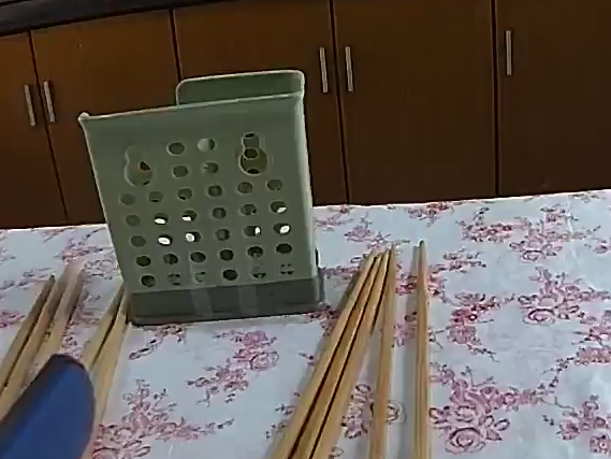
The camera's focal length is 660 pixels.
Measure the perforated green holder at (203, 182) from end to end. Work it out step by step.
Real span ~ 15.7 cm
Edges: (190, 79), (211, 319)
Span in pixels = sqrt((211 - 190)**2 + (319 - 79)**2) = 241 px
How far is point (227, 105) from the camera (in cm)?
36.2
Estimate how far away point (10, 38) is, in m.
1.471
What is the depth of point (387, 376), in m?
0.347
